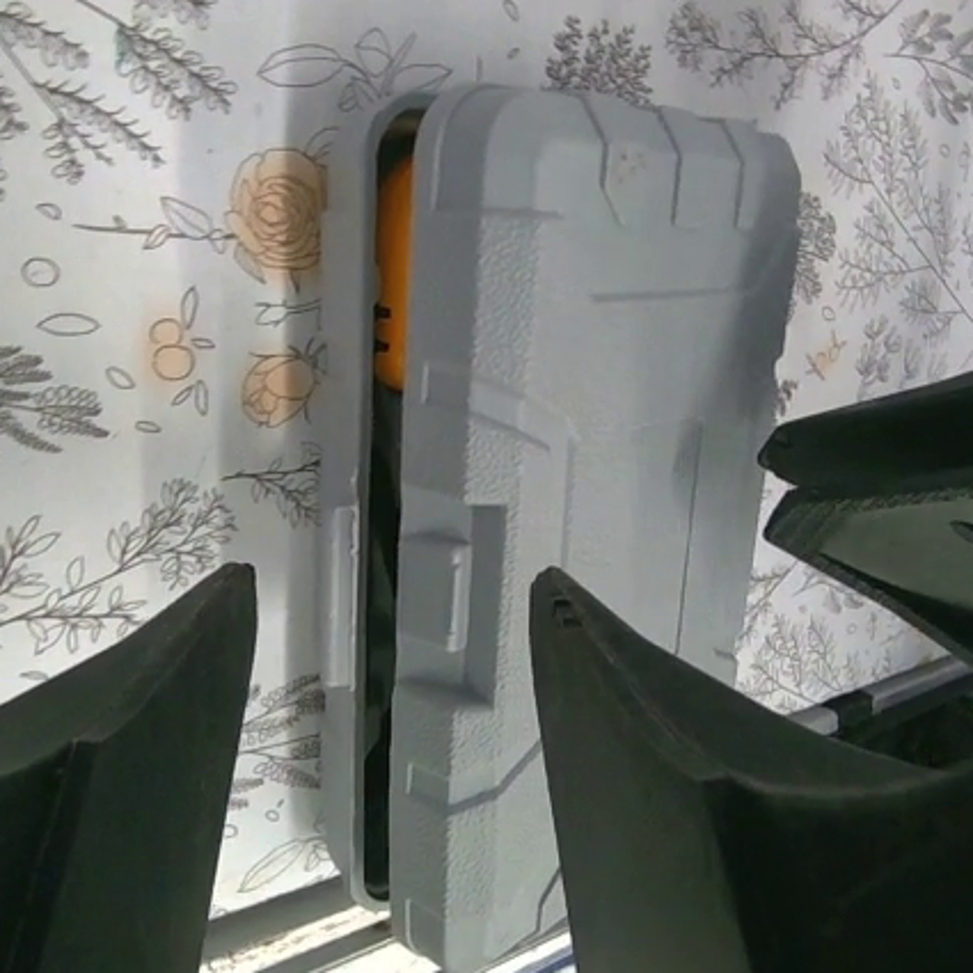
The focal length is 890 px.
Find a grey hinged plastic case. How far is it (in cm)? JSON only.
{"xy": [605, 243], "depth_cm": 17.4}
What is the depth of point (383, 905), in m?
0.235
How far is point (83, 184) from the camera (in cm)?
17.1
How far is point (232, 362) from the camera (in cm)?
19.7
